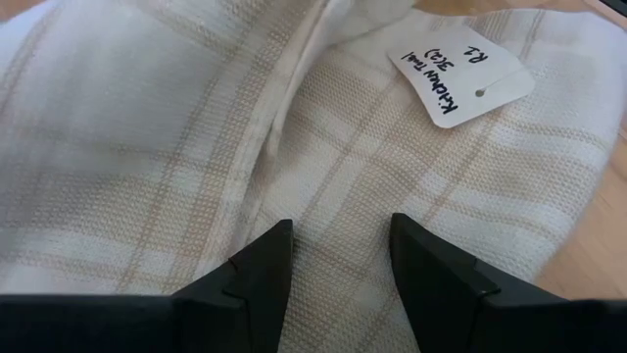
**Question:** In this picture, how far from the camera is the paper tag near (456, 79), in inches?
**Answer:** 4.6

**Question:** In this picture, how far from the camera is pixel (537, 119), in inches?
**Answer:** 4.2

**Question:** In this picture, how far from the camera is pixel (552, 163), in inches?
**Answer:** 4.0

**Question:** In this picture, how far from the camera is pixel (573, 29), in inches?
**Answer:** 4.5

**Question:** In this picture, how far from the camera is pixel (267, 218), in inches?
**Answer:** 4.5

**Question:** In this picture, how far from the camera is pixel (601, 286), in inches?
**Answer:** 3.8

**Question:** Is the distance from the camera to pixel (169, 93) smaller than the distance from the camera to pixel (306, 92)? Answer yes or no.
**Answer:** Yes

**Question:** Estimate the true distance between the paper tag near (456, 79) and pixel (552, 163). Report lengths in inches.
**Answer:** 1.7

